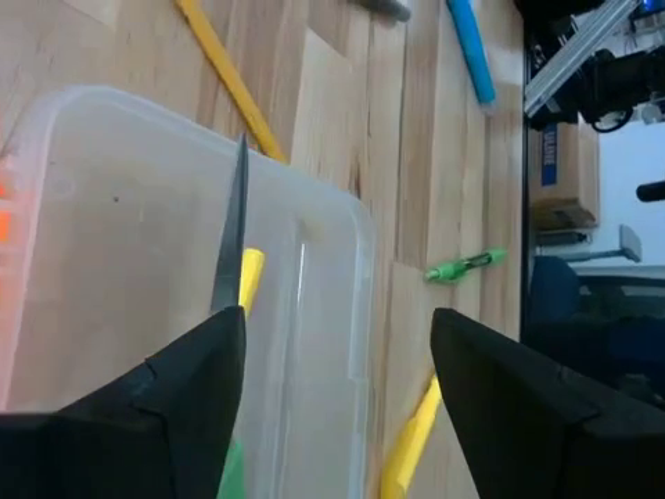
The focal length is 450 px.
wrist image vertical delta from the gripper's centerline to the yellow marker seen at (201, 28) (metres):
0.078 up
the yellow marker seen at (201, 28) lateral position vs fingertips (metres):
0.051 to the left
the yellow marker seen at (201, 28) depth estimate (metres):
0.173
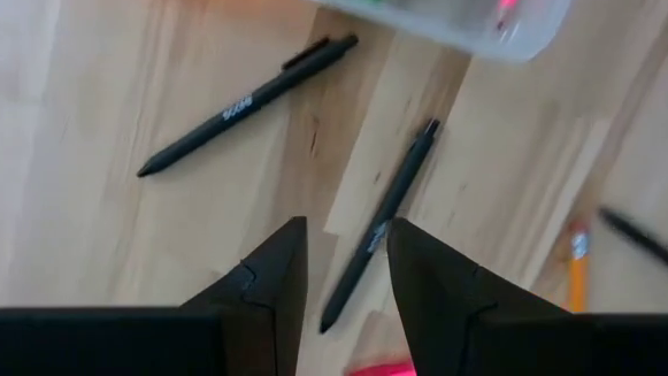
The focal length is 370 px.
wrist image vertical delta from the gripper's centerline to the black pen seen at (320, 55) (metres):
0.046 up
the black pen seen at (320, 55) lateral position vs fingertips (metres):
0.010 to the left
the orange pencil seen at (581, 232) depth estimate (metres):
0.216
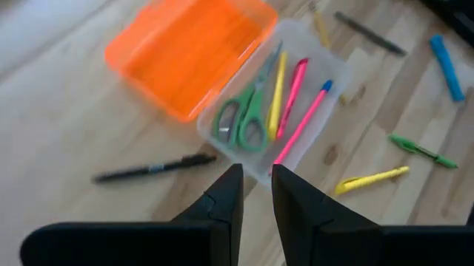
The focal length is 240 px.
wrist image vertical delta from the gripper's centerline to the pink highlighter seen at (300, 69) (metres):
0.025 up
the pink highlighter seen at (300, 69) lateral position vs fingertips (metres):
0.081 to the right
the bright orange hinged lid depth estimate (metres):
0.340
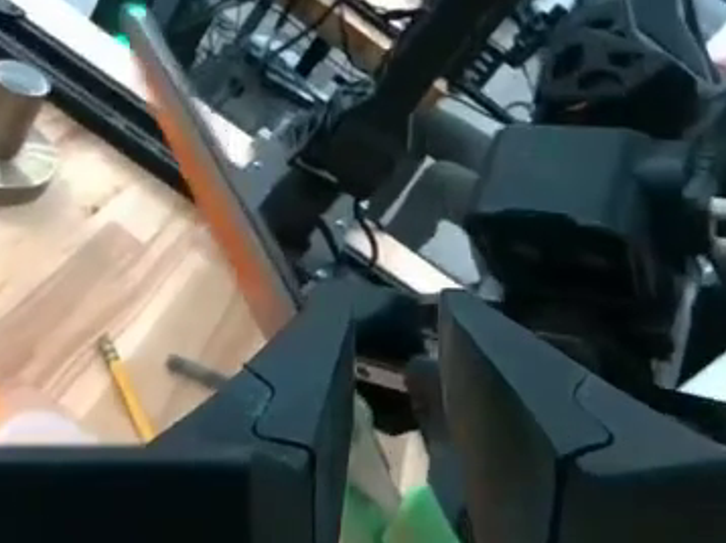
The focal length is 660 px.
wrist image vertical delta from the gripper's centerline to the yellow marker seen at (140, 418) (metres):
0.204 down
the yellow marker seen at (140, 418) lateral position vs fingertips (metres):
0.137 to the left
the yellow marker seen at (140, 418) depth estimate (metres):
0.403
